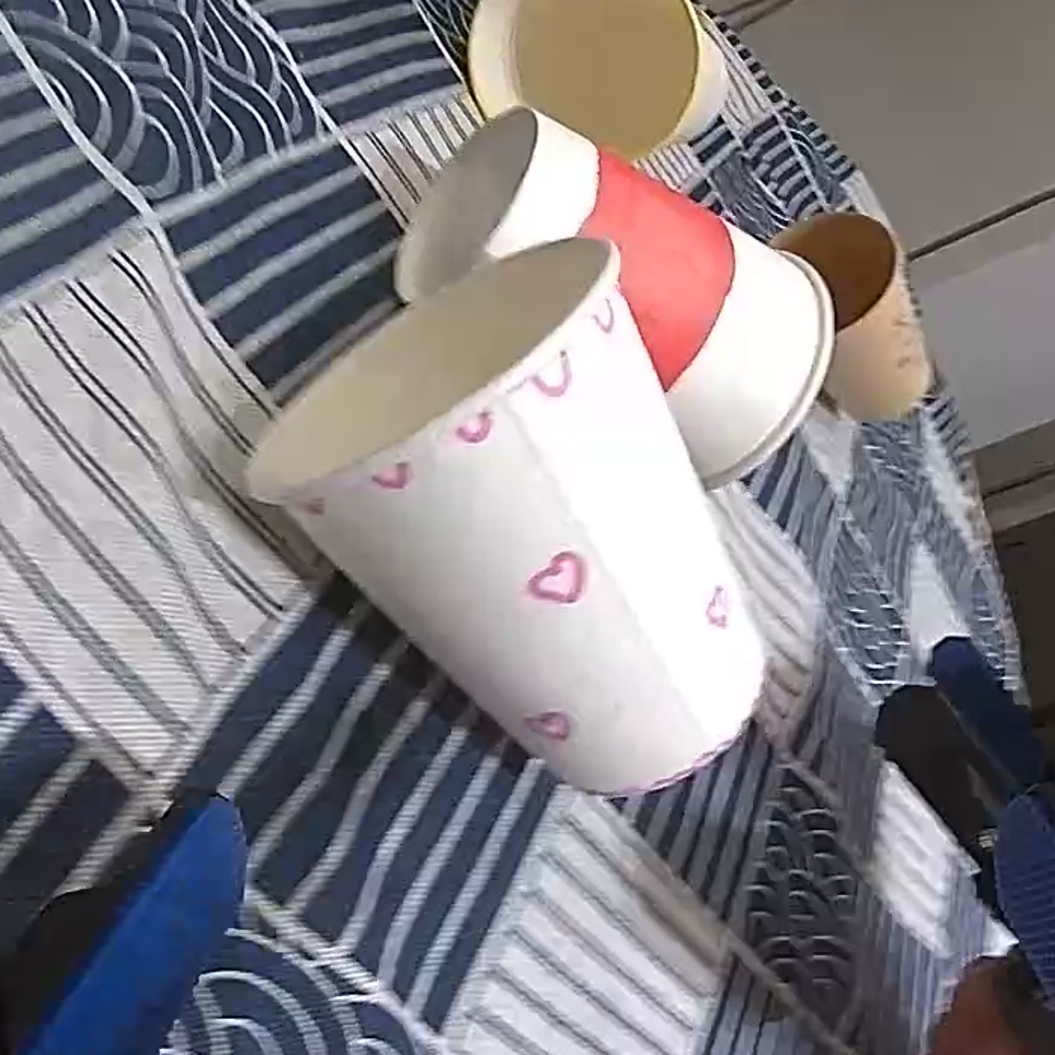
If an outpainting tool extended the scene outward past the heart-patterned paper cup at column 489, row 461, away from the brown cup at column 876, row 379, which border would grow, left or right?

left

If a portrait-mode effect kept the foreground crisp and blurred the background, which of the heart-patterned paper cup at column 489, row 461 or the brown cup at column 876, row 379 would end up blurrier?

the brown cup

